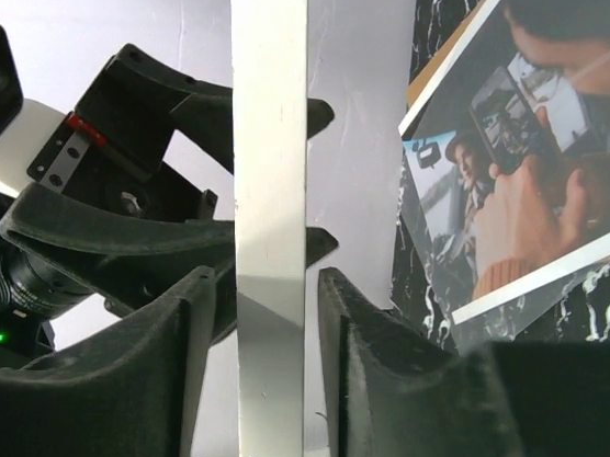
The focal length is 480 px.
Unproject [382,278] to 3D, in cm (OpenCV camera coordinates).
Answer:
(12.8, 8.4, 79.9)

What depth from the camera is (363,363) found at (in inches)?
2.94

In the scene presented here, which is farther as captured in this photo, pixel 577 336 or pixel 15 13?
pixel 15 13

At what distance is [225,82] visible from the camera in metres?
0.64

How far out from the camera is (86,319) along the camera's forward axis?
691 mm

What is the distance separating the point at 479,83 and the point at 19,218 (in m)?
0.50

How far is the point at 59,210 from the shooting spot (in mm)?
172

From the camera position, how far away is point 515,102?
482mm

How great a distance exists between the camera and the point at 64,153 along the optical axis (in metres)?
0.21

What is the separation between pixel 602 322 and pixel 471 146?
0.24 metres

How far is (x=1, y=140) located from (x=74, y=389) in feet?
0.63

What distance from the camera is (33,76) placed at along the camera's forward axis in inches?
23.00

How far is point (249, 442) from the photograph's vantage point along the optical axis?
0.482 ft

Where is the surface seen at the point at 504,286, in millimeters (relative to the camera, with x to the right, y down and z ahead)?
(211, 62, 510)

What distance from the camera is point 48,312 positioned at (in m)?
0.28

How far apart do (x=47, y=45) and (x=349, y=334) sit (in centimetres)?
64.1

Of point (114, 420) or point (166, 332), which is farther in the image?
point (166, 332)

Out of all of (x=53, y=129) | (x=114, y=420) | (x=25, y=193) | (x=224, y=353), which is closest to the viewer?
(x=114, y=420)

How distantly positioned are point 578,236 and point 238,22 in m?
0.39

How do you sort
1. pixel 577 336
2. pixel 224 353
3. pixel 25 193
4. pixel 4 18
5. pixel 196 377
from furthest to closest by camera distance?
pixel 224 353
pixel 4 18
pixel 577 336
pixel 25 193
pixel 196 377

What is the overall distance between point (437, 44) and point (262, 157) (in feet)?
1.82

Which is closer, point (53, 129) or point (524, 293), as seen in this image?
point (53, 129)

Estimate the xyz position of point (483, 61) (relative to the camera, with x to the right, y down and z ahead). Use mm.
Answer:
(196, -183, 524)
